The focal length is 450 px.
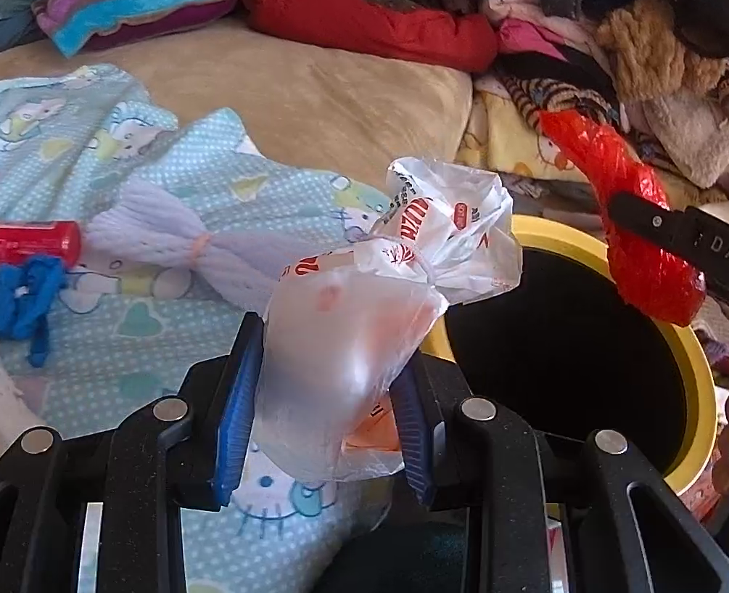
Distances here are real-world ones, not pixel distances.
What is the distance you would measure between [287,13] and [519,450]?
0.820m

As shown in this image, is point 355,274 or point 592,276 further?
point 592,276

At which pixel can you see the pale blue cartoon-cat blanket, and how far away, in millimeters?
(146, 136), 371 millimeters

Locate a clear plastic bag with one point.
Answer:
(349,347)

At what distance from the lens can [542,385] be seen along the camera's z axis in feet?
1.431

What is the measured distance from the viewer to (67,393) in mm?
190

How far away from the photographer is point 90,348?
21.7 cm

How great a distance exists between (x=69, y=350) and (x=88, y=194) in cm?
15.6

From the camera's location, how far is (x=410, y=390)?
0.096m

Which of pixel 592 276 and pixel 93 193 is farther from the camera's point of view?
pixel 592 276

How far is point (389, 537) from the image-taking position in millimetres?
207

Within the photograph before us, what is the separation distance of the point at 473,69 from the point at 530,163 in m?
0.231

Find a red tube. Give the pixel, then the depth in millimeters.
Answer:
(24, 240), 230 millimeters

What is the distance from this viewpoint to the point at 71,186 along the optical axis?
0.950 feet

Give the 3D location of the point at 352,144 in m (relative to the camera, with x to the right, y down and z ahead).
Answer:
(-0.011, -0.163, 0.464)

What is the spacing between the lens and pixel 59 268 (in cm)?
20.7

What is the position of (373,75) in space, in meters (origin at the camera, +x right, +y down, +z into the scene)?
(0.019, -0.351, 0.652)

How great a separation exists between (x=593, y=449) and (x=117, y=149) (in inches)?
16.53

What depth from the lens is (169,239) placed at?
256 millimetres

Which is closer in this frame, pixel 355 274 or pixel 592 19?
pixel 355 274

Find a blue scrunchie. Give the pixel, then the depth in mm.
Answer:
(22, 300), 201 mm

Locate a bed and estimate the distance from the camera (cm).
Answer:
(320,107), 51.7 cm

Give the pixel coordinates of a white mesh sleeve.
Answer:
[175, 242]
